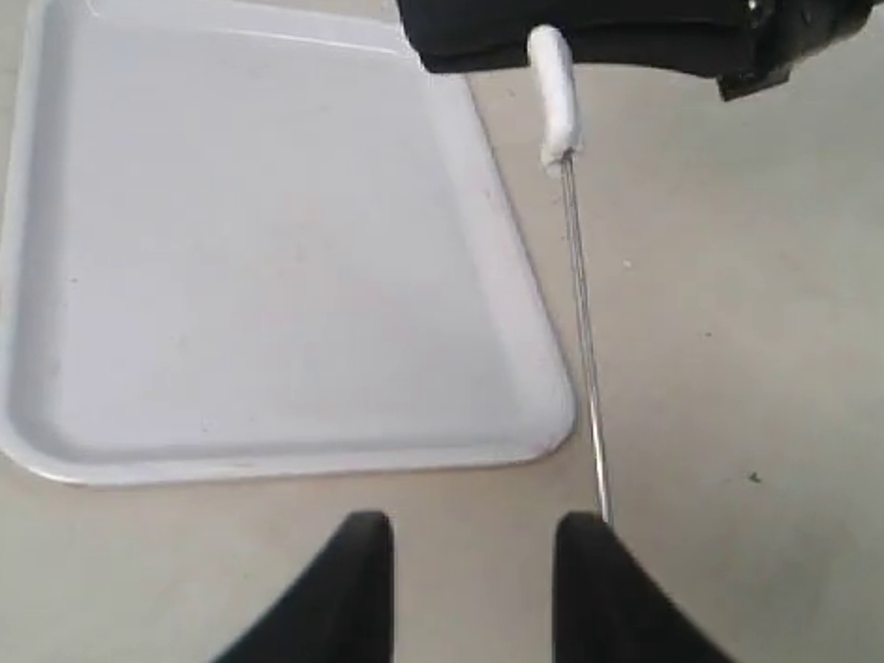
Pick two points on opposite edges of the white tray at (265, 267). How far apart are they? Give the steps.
Real span ≈ 19.6 cm
Opposite edges: (5, 223), (533, 284)
Span in the image = sqrt((533 - 5)^2 + (284 - 223)^2) = 532 px
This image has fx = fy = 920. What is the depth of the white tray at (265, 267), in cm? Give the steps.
Depth = focal length * real span / span in the image = 920 * 19.6 / 532 = 33.9 cm
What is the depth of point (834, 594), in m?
0.34
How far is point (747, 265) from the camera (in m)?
0.45
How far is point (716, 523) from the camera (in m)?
0.34
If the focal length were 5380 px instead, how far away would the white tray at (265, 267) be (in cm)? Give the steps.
Depth = focal length * real span / span in the image = 5380 * 19.6 / 532 = 198.2 cm
